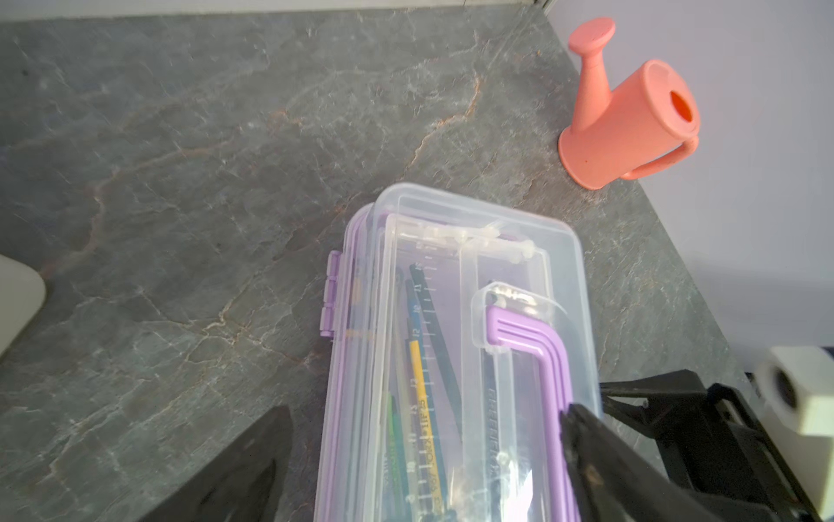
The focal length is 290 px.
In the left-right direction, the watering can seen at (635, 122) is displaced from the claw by 23.9 cm right.
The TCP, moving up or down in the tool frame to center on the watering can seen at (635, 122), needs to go 6.7 cm up.
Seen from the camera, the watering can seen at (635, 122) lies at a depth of 32.2 cm.
